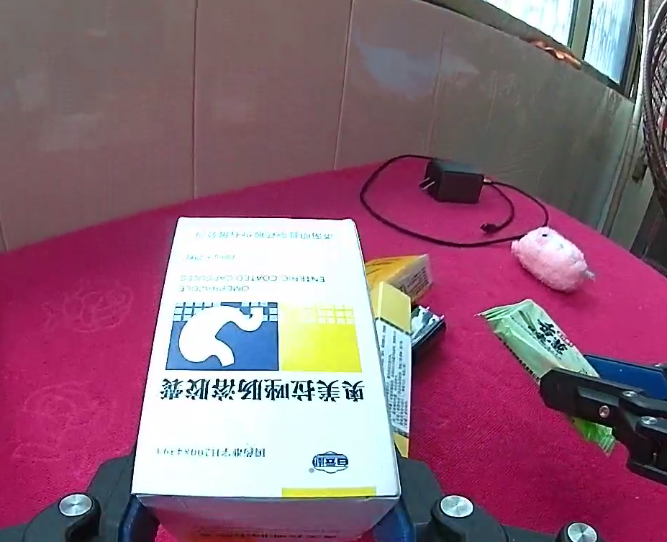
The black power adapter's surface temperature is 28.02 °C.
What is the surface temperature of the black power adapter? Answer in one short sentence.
Its surface temperature is 28.02 °C.

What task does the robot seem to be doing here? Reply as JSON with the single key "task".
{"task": "handling packaged items on a table"}

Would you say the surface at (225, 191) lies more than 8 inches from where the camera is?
yep

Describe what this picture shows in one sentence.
A white medicine box sits at a gripper in the foreground, with a green packet, small boxes, a black power adapter and a fuzzy pink toy on a red tablecloth behind it.

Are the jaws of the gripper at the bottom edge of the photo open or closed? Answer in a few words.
Spread open, with an item between them

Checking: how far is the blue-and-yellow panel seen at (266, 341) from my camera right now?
about 3.7 inches

